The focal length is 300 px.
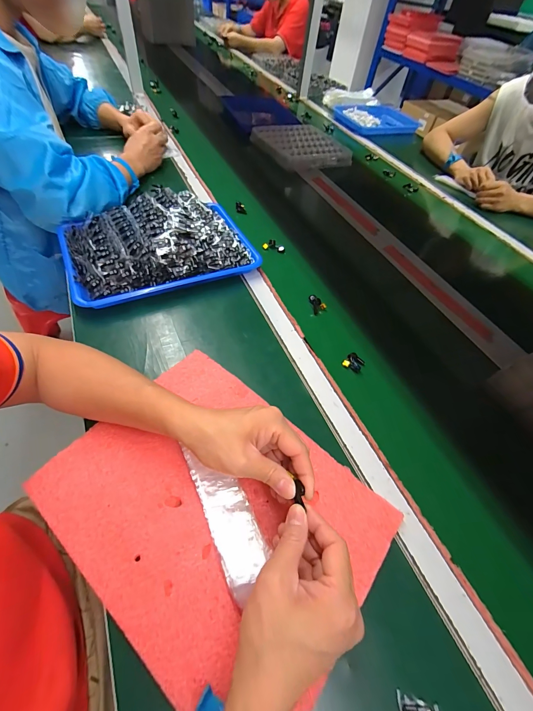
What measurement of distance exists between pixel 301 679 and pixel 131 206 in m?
0.688

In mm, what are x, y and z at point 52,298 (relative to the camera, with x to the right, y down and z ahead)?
(-595, -158, 828)

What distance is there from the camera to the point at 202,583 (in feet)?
0.964

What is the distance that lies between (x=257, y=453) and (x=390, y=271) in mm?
1350

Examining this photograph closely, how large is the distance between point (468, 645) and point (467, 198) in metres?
1.089

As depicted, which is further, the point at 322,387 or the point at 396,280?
the point at 396,280

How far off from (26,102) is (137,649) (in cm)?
84.6

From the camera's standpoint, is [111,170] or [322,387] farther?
[111,170]

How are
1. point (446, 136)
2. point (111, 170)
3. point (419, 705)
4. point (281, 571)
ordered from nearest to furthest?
point (281, 571) < point (419, 705) < point (111, 170) < point (446, 136)

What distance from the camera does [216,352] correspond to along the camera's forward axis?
47.4 centimetres

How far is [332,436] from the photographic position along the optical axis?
414mm

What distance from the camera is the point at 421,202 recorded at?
92.5 centimetres

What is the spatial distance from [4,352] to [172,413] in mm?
177

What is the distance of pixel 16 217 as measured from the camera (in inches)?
26.85

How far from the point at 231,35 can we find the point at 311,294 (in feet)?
7.001

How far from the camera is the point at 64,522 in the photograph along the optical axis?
31.1cm

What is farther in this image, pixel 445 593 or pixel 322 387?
pixel 322 387

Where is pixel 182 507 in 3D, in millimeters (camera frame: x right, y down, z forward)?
(-93, 169, 332)

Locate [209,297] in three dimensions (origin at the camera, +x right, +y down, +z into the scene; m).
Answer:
(-0.106, -0.107, 0.553)

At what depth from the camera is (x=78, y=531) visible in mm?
307

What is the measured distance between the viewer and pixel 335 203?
0.801 meters

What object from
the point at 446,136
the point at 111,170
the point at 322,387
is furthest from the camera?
the point at 446,136

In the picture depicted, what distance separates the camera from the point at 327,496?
356 millimetres
